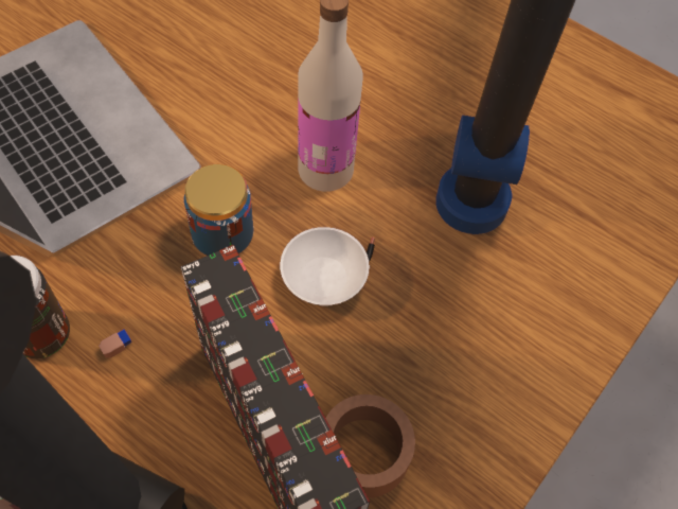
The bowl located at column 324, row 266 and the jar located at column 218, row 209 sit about 6.4 in from each other.
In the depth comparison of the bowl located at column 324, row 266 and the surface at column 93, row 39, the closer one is the bowl located at column 324, row 266.
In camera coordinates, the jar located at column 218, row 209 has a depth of 37.9 in.
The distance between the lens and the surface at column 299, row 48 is 48.5 in.
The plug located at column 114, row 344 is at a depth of 38.0 in.
